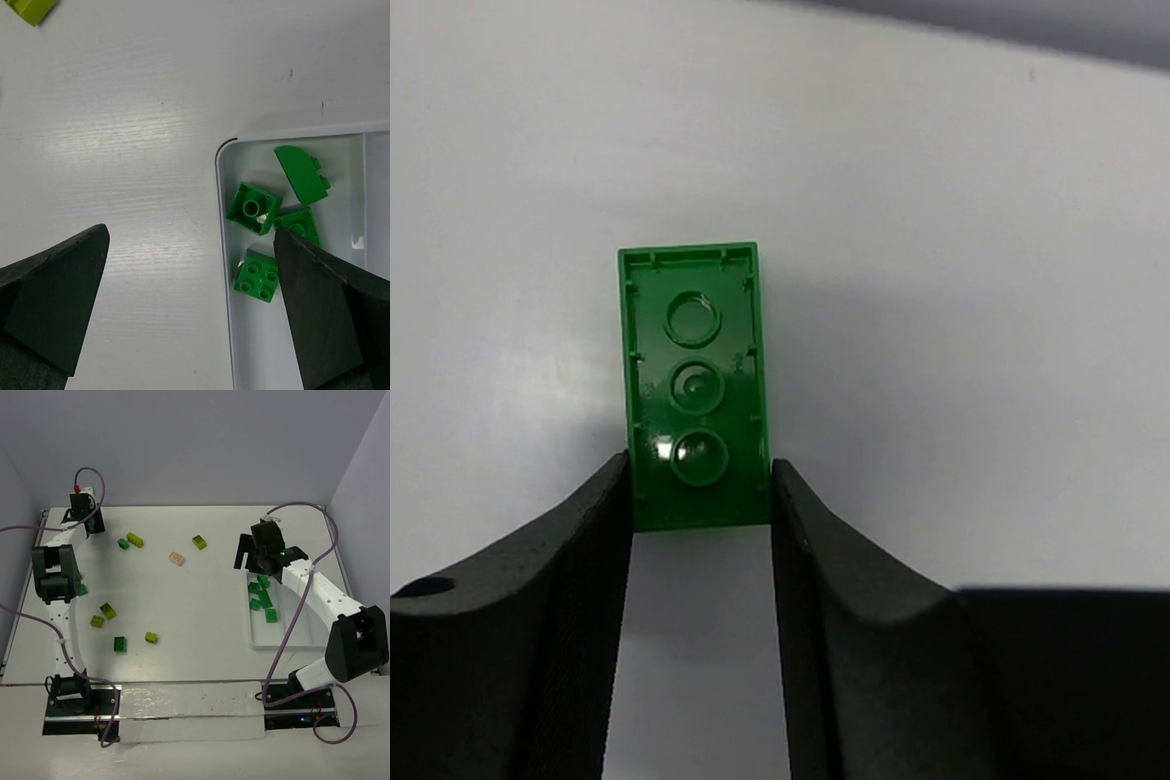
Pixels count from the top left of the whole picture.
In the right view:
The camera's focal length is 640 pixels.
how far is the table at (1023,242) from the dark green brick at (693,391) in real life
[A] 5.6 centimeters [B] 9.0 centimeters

[B] 9.0 centimeters

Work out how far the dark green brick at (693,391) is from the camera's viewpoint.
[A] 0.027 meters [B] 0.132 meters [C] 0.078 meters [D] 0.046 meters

[B] 0.132 meters

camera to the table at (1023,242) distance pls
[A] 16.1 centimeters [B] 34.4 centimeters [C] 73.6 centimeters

[A] 16.1 centimeters

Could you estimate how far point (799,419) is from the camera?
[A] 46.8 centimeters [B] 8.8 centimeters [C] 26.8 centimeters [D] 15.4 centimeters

[D] 15.4 centimeters

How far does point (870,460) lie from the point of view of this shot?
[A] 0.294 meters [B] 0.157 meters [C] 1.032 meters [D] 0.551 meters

[B] 0.157 meters

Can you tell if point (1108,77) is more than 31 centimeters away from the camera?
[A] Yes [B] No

[B] No

